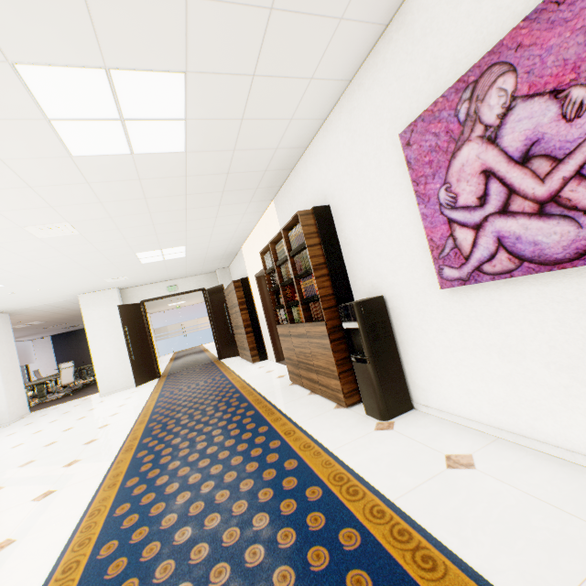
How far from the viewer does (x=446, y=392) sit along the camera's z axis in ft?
7.75

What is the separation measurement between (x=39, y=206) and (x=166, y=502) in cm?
340

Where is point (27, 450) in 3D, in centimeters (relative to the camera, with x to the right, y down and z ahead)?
(-421, 250, 464)

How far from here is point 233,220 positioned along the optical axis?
5418 mm

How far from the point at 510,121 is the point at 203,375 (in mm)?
7524

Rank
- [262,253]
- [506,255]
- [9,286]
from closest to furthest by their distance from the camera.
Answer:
[506,255]
[262,253]
[9,286]

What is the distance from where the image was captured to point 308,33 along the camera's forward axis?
2.02 m

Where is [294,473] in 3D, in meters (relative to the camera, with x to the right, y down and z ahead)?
(0.01, 1.33, 2.16)

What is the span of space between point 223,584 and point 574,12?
2.96 metres

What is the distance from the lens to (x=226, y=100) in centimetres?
244

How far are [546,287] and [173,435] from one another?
155 inches

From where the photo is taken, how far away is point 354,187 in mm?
2865

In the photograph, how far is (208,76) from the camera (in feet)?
7.09

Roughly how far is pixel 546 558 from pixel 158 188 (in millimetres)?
4287

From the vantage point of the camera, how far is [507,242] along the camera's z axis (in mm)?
1637

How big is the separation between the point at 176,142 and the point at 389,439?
3.25 meters

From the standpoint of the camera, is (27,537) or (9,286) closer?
(27,537)

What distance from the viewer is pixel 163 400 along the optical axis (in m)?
5.77

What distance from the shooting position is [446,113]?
1801 mm

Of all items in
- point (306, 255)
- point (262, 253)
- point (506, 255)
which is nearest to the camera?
point (506, 255)

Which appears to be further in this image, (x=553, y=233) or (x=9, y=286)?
(x=9, y=286)

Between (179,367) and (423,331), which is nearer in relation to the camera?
(423,331)

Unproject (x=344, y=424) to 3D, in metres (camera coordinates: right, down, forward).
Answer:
(0.49, 1.25, 2.78)
